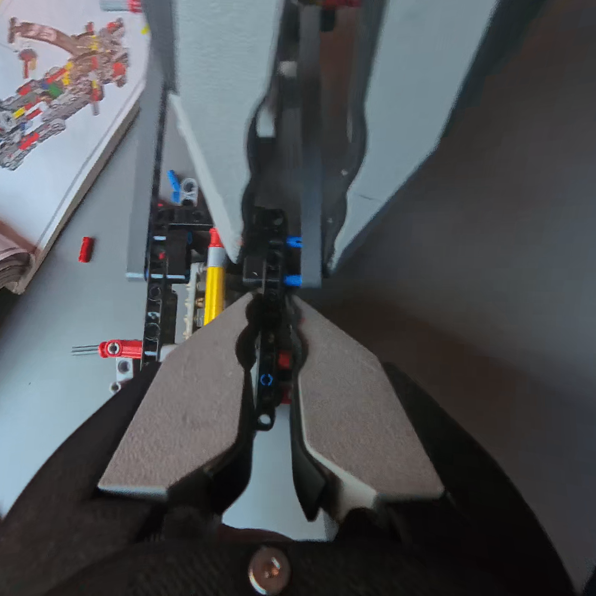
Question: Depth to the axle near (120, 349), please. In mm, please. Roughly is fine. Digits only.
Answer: 139

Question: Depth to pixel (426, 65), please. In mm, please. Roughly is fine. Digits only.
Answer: 93

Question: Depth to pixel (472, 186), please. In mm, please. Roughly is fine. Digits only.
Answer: 189

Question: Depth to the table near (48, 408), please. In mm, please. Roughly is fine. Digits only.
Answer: 180

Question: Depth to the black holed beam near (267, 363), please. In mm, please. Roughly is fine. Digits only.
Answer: 133

